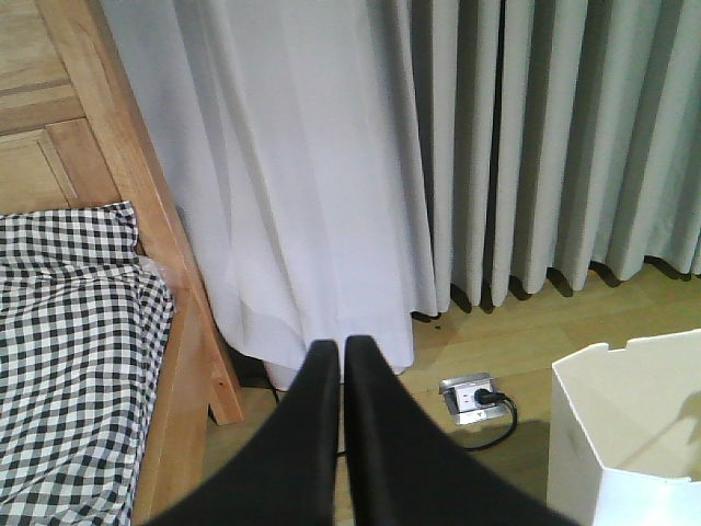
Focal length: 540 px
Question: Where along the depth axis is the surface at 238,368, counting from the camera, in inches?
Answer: Looks like 51.6 inches.

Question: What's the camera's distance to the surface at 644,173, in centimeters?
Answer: Roughly 126.3 centimeters from the viewpoint.

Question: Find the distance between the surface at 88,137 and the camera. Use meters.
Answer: Looks like 0.854 meters.

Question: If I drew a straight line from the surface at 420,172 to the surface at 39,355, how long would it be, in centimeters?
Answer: That's roughly 78.8 centimeters.

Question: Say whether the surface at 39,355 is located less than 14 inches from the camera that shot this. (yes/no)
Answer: no

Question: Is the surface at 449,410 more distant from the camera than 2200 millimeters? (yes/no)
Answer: no

